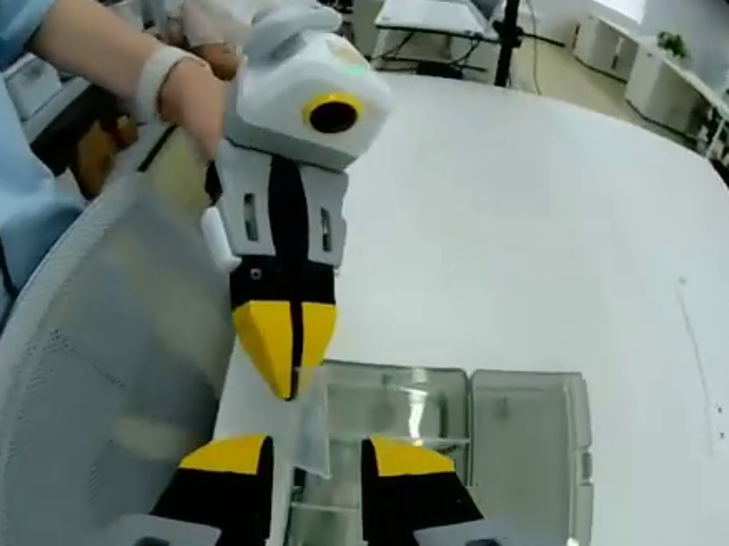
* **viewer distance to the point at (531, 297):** 339 mm
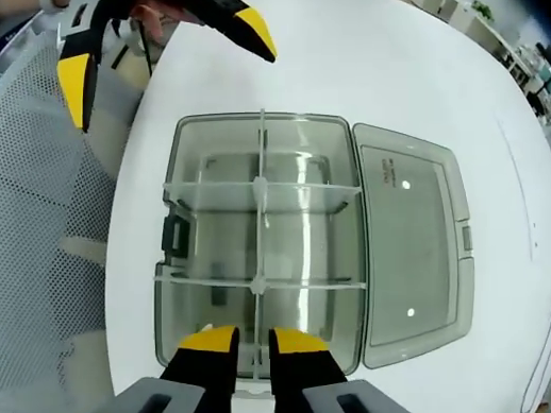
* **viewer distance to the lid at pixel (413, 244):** 138 mm
